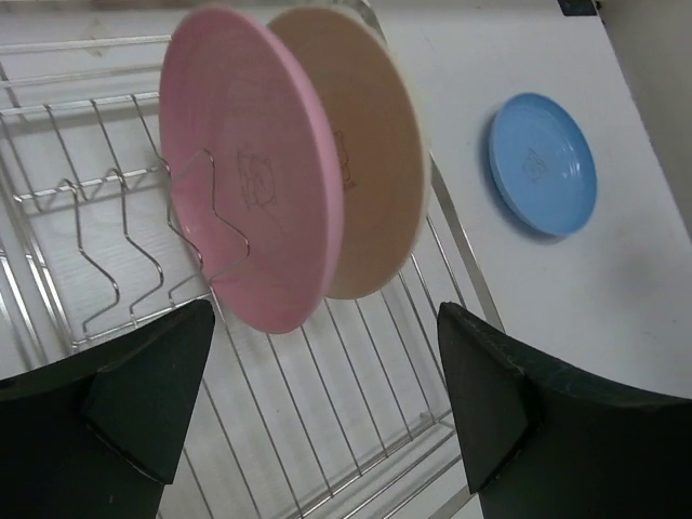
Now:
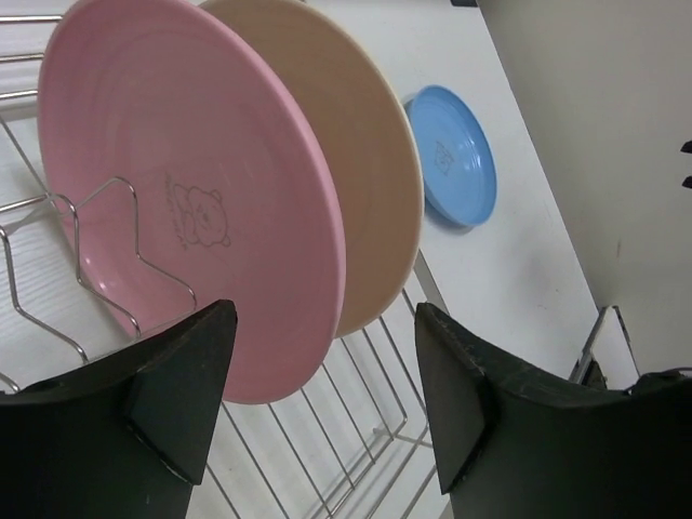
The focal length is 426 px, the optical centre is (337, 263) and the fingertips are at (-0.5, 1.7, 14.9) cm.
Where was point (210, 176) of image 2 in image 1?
[264, 151]
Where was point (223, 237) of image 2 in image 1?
[271, 197]
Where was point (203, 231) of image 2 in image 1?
[259, 193]
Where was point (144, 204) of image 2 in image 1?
[221, 171]
